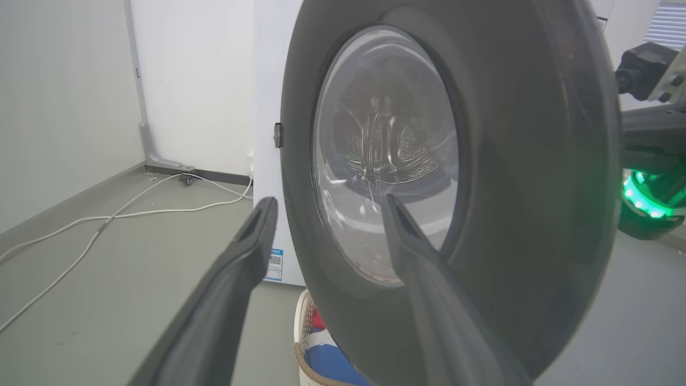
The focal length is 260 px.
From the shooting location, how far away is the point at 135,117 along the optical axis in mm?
1087

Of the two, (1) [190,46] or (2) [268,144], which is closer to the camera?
(2) [268,144]

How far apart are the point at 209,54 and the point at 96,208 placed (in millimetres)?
720

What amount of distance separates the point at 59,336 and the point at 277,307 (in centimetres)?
47.8

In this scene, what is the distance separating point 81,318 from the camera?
0.58m

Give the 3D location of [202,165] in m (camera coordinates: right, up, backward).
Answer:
(-0.653, 0.088, -1.241)

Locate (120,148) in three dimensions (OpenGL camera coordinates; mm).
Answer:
(-893, 145, -1043)

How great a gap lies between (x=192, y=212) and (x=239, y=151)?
33.5cm

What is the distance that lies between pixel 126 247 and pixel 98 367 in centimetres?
39.6

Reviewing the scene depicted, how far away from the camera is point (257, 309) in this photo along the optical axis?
0.67 metres

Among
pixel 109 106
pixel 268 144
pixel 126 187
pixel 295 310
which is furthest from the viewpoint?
pixel 126 187

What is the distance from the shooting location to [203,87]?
1.06 meters

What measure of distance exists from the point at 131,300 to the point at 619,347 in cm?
132.3

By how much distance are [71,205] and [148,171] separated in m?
0.38

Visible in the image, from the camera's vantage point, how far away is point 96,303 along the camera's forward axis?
626 millimetres

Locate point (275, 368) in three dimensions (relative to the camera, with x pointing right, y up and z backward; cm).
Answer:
(-13.8, -39.0, -54.7)

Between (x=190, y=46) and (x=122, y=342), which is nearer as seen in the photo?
(x=122, y=342)

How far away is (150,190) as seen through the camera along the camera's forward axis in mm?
1120

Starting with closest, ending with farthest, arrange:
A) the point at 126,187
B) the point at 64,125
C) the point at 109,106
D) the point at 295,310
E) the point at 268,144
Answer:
the point at 268,144
the point at 295,310
the point at 64,125
the point at 109,106
the point at 126,187

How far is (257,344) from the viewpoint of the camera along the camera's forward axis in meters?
0.59

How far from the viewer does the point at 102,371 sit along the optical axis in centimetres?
49.5

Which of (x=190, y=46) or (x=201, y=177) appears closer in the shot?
(x=190, y=46)

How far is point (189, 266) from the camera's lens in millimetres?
776
